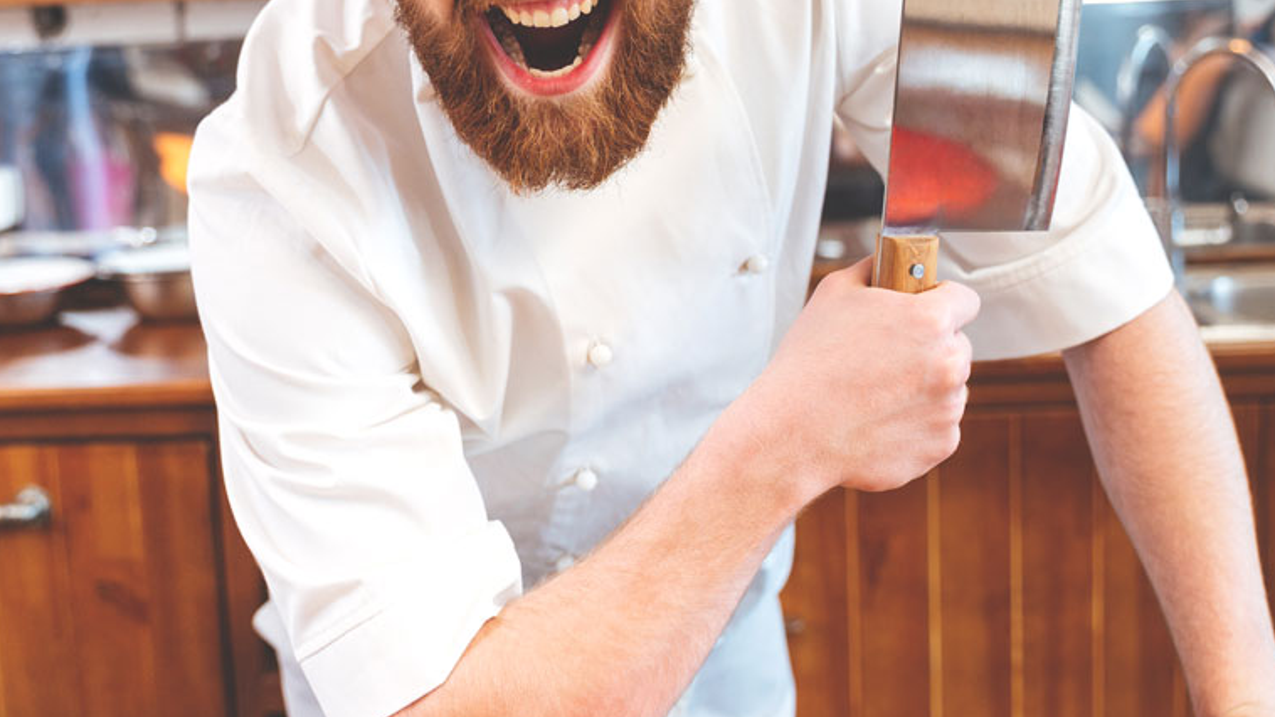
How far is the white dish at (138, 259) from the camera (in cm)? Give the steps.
Edges: (97, 262), (190, 256)
True span ≈ 16.6 cm
Span in pixels = √((190 - 97)² + (262 - 256)²) = 93 px
Focal length ≈ 1560 px
Depth = focal length × true span / span in pixels = 1560 × 16.6 / 93 = 278.5 cm
